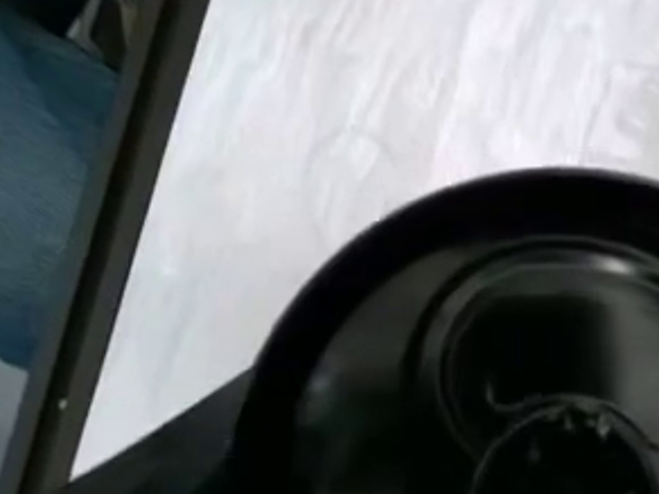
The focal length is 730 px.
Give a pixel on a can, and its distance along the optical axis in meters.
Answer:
(565, 402), 0.061 meters

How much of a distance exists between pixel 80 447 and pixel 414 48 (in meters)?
0.151

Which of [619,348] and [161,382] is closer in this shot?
[619,348]

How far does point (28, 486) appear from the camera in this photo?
22.7cm

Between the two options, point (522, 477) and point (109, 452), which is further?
point (109, 452)

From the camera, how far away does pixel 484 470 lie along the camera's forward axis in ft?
0.203

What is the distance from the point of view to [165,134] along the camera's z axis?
23.2 centimetres

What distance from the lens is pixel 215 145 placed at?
0.226m

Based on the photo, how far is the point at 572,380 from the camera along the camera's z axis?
63 millimetres

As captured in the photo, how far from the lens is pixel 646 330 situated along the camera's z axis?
6.2 cm

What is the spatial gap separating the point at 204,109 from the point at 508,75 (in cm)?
9.1

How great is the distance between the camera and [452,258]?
6.6 centimetres

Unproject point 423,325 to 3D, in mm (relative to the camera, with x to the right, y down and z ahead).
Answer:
(9, 7, 67)

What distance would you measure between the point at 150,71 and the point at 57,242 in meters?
0.167

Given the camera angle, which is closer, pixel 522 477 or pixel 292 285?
pixel 522 477

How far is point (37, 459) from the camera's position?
0.228 m

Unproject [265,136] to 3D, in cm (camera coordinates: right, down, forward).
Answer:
(-1.8, -3.2, 22.4)
